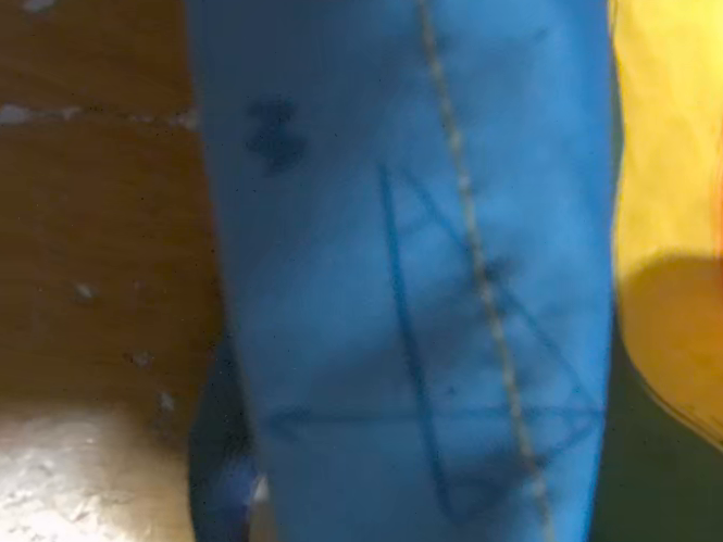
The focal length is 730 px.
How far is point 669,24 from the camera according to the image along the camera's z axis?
147mm

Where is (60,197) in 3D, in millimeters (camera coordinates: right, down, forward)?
(-44, -9, 115)

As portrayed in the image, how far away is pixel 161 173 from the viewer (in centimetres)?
12.3

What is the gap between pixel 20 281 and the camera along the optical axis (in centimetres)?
11.4

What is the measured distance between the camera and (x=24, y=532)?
4.74 inches

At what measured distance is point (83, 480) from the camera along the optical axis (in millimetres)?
124

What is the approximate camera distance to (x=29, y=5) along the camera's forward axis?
0.109 meters

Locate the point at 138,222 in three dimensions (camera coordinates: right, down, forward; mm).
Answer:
(-35, -6, 122)

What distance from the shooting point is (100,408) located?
0.406ft

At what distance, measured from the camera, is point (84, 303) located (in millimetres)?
120

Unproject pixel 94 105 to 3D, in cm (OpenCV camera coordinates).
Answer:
(-3.9, -2.2, 11.6)

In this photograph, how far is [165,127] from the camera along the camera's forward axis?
0.400ft
